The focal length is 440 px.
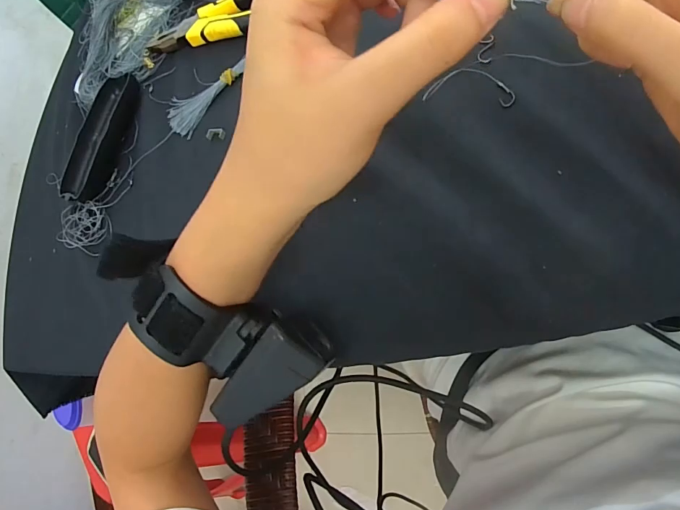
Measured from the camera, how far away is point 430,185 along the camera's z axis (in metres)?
0.21

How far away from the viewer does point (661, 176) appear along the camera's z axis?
6.70 inches

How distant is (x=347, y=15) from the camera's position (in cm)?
14.8

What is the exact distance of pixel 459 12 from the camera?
10.6cm

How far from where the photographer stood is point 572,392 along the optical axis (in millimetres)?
281

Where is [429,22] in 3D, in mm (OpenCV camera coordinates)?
(21, -63, 106)

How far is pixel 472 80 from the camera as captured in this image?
223 millimetres

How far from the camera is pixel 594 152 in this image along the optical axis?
0.19 meters

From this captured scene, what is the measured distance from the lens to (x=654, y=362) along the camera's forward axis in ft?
0.87

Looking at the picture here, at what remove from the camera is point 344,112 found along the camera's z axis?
11.9cm

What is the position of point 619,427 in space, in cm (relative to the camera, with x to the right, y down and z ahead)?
(18.6, 12.5, 24.5)

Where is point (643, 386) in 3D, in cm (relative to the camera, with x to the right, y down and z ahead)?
(21.7, 10.2, 25.9)
